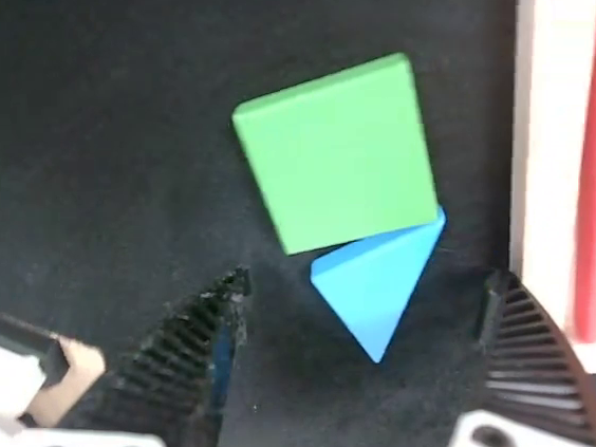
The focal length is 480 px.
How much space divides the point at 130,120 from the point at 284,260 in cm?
5.1

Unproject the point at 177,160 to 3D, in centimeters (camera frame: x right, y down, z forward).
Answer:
(-2.9, -1.5, 11.4)

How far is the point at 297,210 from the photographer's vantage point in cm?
10.6

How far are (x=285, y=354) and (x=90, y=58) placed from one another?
9.5cm

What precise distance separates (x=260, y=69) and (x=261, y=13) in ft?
0.036

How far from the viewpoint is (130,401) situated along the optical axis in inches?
3.36

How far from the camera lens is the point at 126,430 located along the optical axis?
0.260 feet

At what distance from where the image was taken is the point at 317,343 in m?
0.142

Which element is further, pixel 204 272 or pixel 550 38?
pixel 204 272

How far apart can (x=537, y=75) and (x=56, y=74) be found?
9.9 centimetres

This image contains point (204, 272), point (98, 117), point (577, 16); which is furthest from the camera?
point (204, 272)

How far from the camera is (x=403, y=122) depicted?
9.4 cm

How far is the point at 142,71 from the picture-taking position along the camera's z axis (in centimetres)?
10.4

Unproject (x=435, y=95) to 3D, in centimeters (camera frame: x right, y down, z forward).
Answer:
(2.9, -2.7, 10.1)

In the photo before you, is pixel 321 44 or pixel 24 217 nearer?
pixel 321 44

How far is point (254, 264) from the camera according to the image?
12.8cm

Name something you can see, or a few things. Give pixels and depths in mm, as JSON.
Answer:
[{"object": "tray", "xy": [539, 97], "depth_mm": 93}]

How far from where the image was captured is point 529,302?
0.345ft
